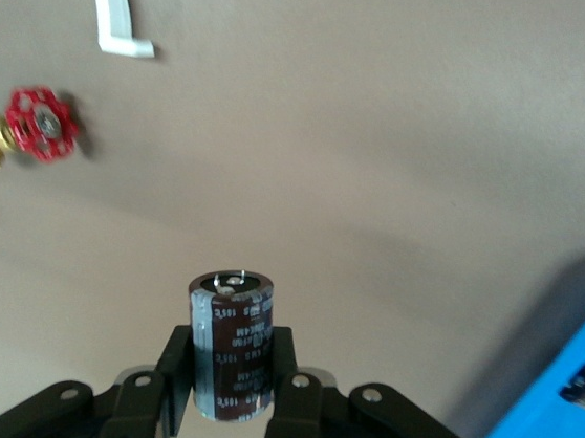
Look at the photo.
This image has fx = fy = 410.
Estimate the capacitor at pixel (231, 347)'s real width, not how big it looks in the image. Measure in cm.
That'd be about 2.7 cm.

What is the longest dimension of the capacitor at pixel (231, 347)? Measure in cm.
I'd say 5.1 cm.

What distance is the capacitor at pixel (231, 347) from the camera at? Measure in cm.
Its depth is about 13.4 cm.

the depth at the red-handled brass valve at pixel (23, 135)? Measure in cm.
Close to 25.7 cm.

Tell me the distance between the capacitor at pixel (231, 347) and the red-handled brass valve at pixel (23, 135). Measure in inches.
My estimate is 8.2 in.

